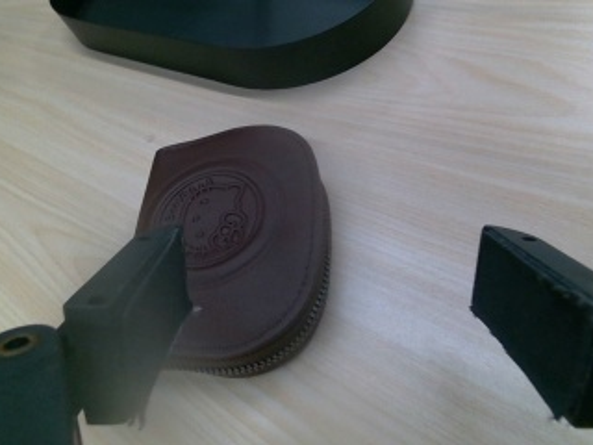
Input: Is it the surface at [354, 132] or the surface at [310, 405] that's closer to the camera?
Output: The surface at [310, 405] is closest.
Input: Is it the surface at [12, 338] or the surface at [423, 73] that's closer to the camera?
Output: The surface at [12, 338] is closest.
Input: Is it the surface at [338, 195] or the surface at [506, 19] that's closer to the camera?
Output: The surface at [338, 195] is closest.
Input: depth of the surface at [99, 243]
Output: About 21.0 centimeters from the camera.
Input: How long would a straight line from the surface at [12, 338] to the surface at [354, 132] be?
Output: They're about 17.3 centimeters apart.
